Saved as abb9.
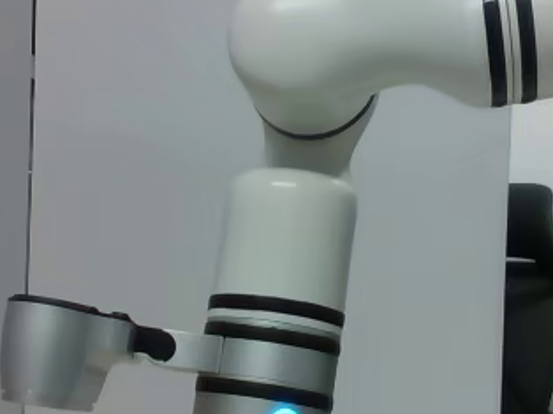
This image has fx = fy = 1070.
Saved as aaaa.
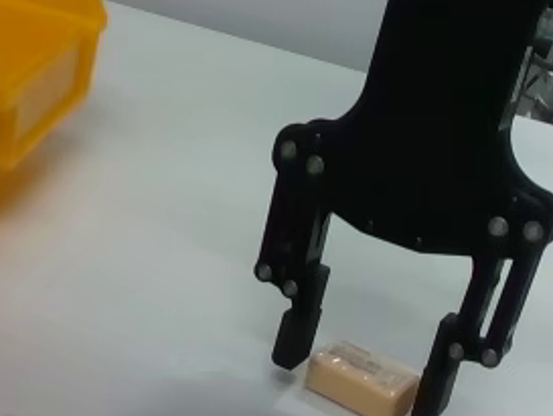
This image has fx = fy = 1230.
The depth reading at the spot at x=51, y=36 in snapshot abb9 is ninety-two centimetres.
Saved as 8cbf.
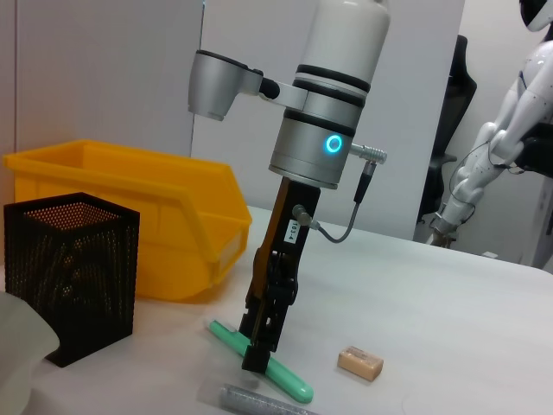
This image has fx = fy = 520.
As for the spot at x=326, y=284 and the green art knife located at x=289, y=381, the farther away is the spot at x=326, y=284.
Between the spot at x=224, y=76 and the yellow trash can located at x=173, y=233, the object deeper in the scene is the yellow trash can located at x=173, y=233.
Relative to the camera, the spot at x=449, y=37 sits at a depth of seventy-eight centimetres.
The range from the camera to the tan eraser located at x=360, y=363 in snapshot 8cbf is forty-three centimetres.
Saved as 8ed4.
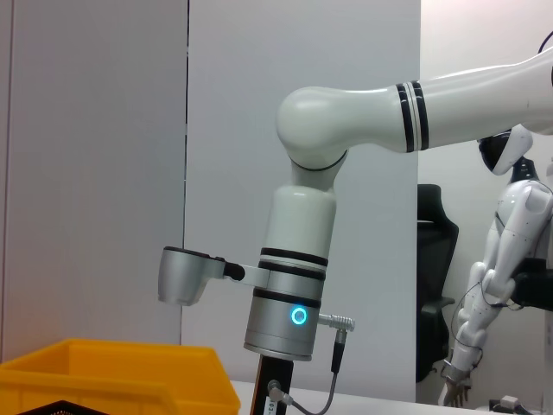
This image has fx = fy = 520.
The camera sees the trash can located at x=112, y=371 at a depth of sixty-two centimetres.
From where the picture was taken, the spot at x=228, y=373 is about ninety-one centimetres away.
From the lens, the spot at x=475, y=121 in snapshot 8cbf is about two hundred fifty-four centimetres away.
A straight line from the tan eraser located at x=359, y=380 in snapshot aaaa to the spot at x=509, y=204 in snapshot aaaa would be ten centimetres long.
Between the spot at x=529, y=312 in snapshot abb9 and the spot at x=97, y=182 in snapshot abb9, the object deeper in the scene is the spot at x=529, y=312 in snapshot abb9.
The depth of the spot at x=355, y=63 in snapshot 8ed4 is eighty-seven centimetres.
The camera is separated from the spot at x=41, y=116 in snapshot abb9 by ninety-two centimetres.
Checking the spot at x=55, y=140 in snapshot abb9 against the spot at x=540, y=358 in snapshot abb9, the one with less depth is the spot at x=55, y=140 in snapshot abb9.
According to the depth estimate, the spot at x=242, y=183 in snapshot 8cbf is ninety-two centimetres from the camera.
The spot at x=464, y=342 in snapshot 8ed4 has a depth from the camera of one hundred eighty-eight centimetres.
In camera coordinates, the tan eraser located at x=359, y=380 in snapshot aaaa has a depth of forty centimetres.
